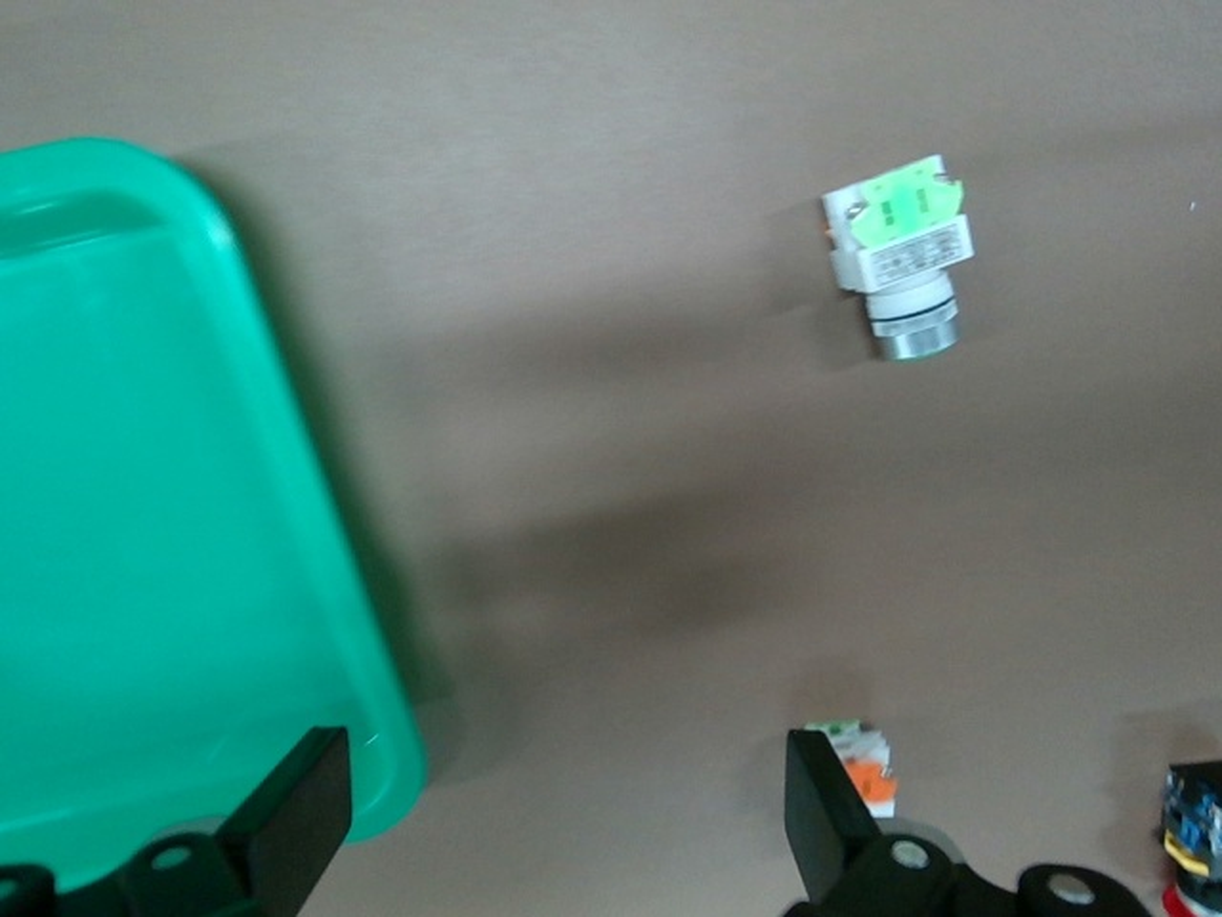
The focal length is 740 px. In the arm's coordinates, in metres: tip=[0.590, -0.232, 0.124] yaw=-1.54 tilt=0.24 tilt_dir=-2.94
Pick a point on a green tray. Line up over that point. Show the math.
Green tray: at (188, 625)
Where the gripper would land: (575, 519)
Gap right in the picture ≈ -0.157 m
Gap up in the picture ≈ -0.039 m
Picture right, in the arm's axes = (cos(yaw), sin(yaw)) = (cos(-1.54), sin(-1.54)) = (0.031, -1.000)
Picture up, in the arm's axes = (-sin(yaw), cos(yaw)) = (1.000, 0.031)
Move = gap right · picture right + gap up · picture up = -0.157 · (0.031, -1.000) + (-0.039) · (1.000, 0.031) = (-0.044, 0.156) m
New position = tip + move = (0.590, -0.232) + (-0.044, 0.156) = (0.546, -0.076) m
Distance to move = √((-0.044)² + 0.156²) = 0.162 m
Lined up before the move (within 0.02 m)? 0.162 ≥ 0.02, so no
